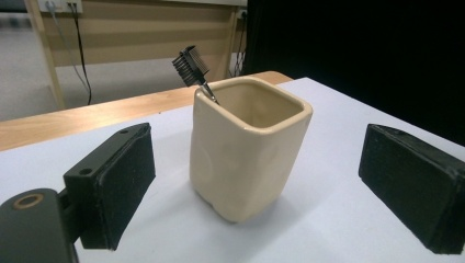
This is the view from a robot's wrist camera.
### Estimate depth: the cup.
approximately 167 millimetres

### Looking at the cup, how wide is it?
approximately 97 millimetres

